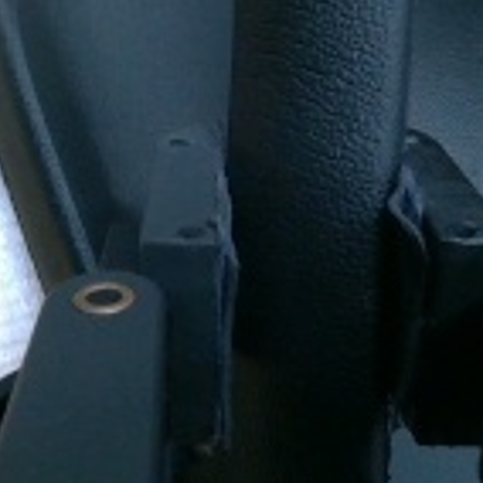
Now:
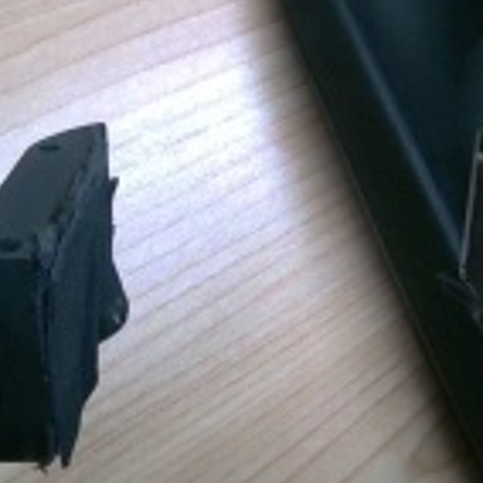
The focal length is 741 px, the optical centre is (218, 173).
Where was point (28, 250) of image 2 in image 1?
on the gripper
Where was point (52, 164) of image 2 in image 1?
on the gripper
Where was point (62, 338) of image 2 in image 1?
on the gripper
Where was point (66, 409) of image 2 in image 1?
on the gripper
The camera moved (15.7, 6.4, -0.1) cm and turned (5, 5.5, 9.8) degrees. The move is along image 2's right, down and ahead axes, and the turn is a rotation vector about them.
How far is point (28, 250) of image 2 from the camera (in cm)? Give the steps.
Same point in image 1: it moves with the camera, so can't triangulate
Estimated depth: about 7.4 cm
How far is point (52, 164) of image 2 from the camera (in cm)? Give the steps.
Same point in image 1: it moves with the camera, so can't triangulate
Estimated depth: about 9.3 cm
